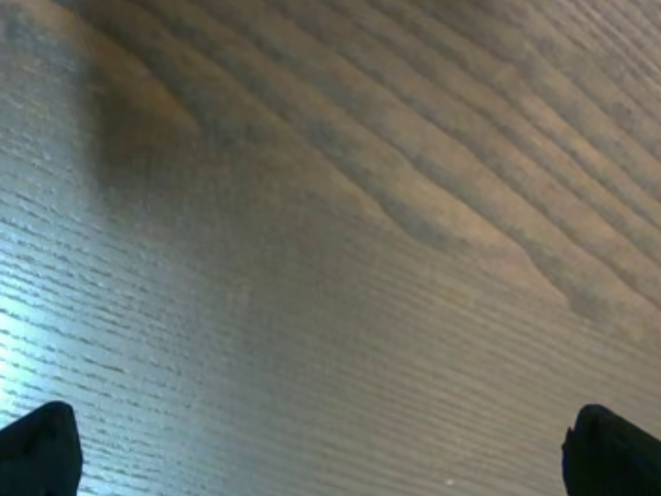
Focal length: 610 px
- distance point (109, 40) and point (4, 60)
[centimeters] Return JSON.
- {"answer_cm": 2.9}
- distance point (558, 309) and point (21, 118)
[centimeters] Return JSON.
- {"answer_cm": 20.7}
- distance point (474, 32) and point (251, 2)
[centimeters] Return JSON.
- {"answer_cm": 7.9}
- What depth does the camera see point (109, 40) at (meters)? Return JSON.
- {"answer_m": 0.173}
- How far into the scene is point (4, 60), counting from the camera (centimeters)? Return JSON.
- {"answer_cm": 16.6}
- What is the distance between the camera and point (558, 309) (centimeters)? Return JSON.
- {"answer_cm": 25.0}
